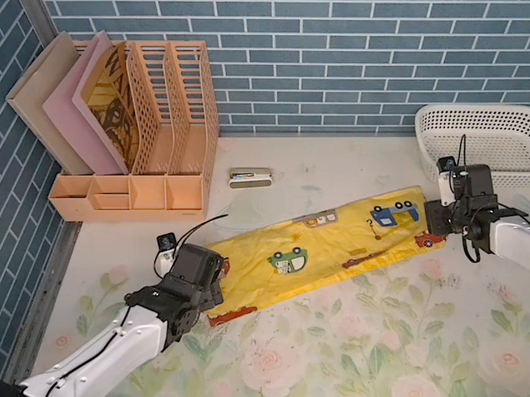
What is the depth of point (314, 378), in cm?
83.8
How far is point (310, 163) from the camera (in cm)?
117.4
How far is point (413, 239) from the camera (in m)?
1.012
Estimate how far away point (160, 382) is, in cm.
83.6
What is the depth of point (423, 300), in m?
0.937
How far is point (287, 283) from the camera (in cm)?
96.0
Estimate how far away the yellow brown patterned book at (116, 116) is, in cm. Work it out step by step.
Actual span ≈ 23.7 cm
Edge pixels: (104, 63), (127, 168)
Span in pixels = √((127 − 104)² + (168 − 63)²) = 107 px
Focal length ≈ 460 px
Depth = focal length × actual span / span in pixels = 460 × 23.7 / 107 = 101.9 cm
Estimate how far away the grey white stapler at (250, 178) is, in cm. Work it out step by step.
Actual span ≈ 11.3 cm
Edge pixels: (227, 178), (273, 178)
Span in pixels = 273 − 227 = 46 px
Depth = focal length × actual span / span in pixels = 460 × 11.3 / 46 = 113.0 cm
